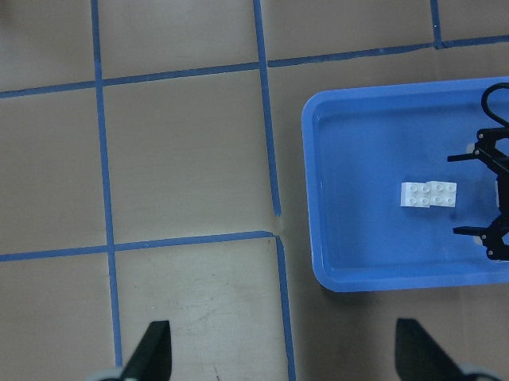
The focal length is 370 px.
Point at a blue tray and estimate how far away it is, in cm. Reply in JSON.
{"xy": [374, 139], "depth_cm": 51.2}
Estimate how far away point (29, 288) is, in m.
0.530
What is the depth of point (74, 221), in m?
0.530
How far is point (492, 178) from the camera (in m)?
0.502
